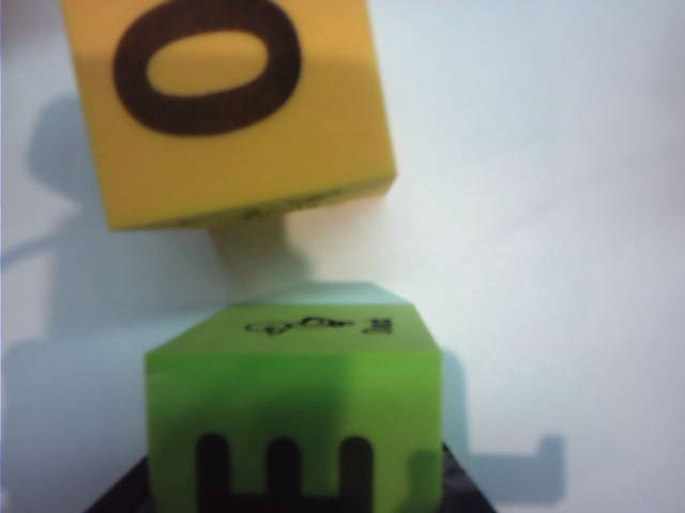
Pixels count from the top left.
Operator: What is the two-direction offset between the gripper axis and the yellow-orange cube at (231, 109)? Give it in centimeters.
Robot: left 1, then up 6
